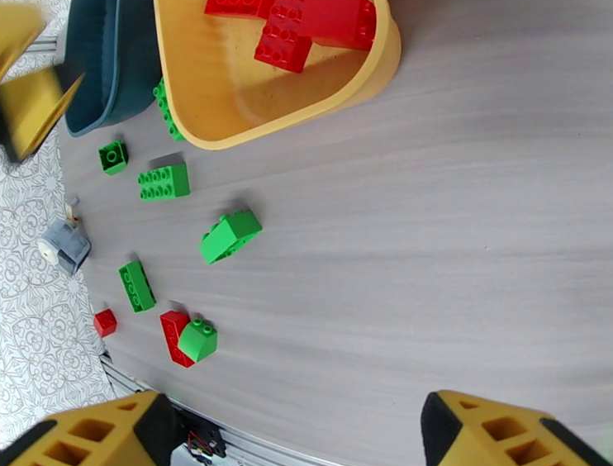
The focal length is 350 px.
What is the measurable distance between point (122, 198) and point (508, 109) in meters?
0.43

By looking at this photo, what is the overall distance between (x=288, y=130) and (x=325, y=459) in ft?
1.09

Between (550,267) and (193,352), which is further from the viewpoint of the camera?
(193,352)

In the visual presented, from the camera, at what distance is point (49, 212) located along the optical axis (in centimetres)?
57.5

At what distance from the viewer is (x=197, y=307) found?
1.197ft

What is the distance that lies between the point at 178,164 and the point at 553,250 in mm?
328

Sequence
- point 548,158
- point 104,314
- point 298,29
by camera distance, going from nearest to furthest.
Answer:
point 548,158 < point 298,29 < point 104,314

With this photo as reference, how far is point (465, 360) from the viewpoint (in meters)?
0.22

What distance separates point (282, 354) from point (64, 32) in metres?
0.73

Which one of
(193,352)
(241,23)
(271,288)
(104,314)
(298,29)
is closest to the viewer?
(298,29)

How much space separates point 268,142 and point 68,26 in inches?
14.07

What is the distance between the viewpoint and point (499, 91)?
167 mm

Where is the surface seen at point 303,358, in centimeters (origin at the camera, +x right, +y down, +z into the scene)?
(-0.3, 11.1, 29.8)

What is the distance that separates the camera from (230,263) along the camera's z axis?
0.32 m

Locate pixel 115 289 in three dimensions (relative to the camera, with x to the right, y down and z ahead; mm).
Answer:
(-301, 87, 484)

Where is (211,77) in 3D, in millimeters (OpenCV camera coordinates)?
(-74, -121, 245)

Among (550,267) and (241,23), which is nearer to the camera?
(550,267)

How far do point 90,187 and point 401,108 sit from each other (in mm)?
471

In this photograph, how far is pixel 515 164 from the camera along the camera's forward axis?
173mm

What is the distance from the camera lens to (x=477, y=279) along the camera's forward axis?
202 mm

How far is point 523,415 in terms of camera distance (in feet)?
0.21

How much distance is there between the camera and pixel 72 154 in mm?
486

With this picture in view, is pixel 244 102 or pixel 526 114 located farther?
pixel 244 102
